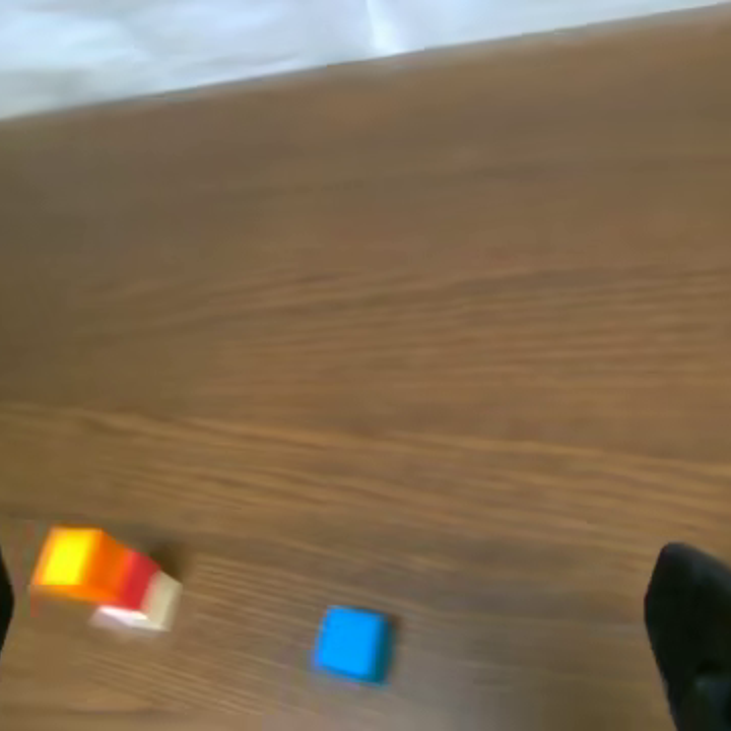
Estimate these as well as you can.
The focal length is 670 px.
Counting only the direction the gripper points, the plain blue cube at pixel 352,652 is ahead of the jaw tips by 12.3 cm.
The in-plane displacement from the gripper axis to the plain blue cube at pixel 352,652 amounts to 1.0 cm right and 17.0 cm down.
